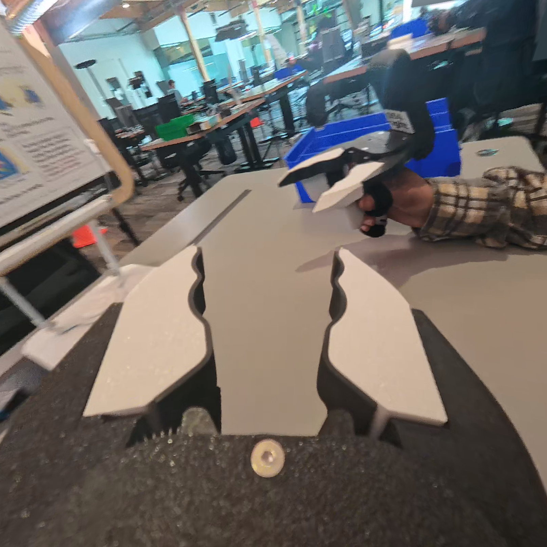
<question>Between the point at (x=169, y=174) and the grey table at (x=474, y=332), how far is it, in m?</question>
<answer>5.04 m.</answer>
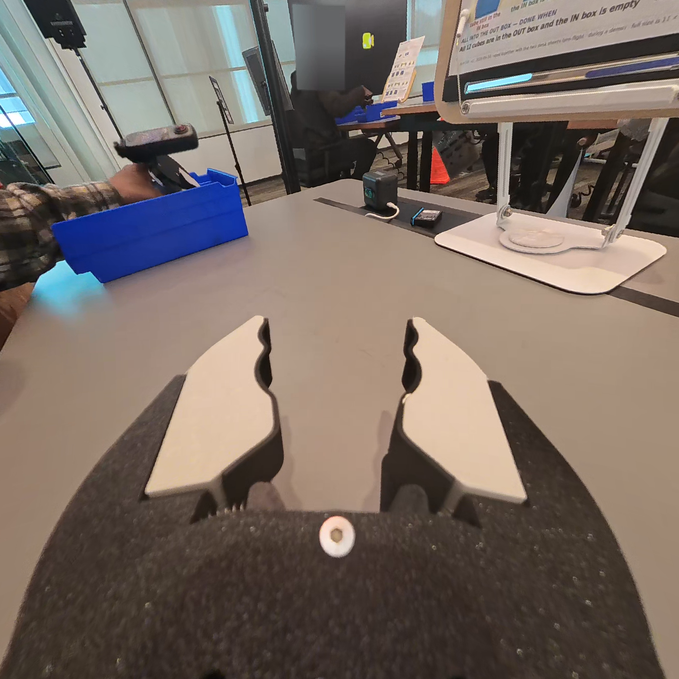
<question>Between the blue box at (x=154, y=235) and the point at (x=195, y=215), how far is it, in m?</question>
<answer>0.07 m.</answer>
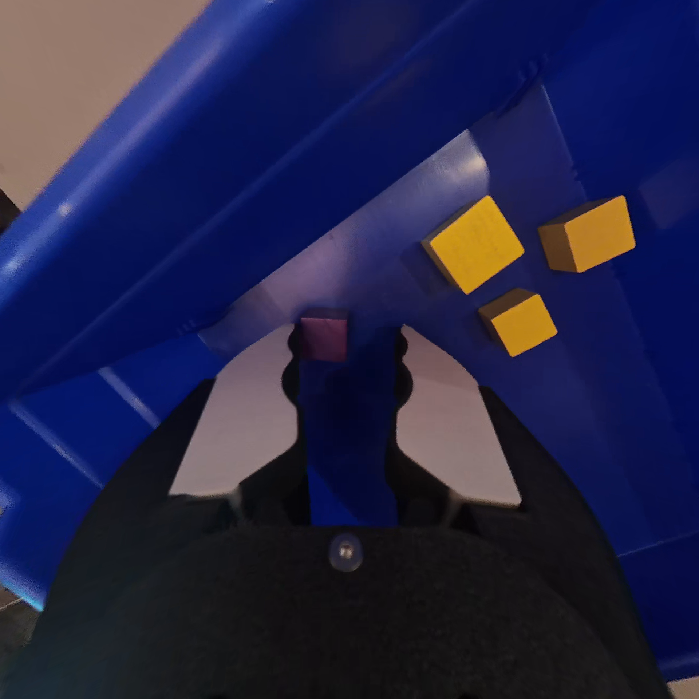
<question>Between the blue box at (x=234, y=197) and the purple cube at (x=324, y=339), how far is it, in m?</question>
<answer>0.08 m.</answer>
